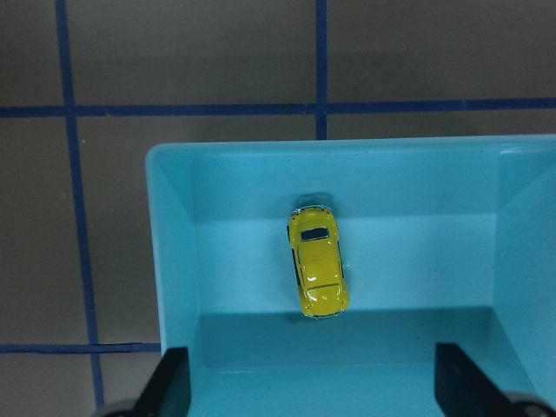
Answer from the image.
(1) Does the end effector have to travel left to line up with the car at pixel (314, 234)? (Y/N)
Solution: N
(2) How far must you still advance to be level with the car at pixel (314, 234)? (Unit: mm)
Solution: around 212 millimeters
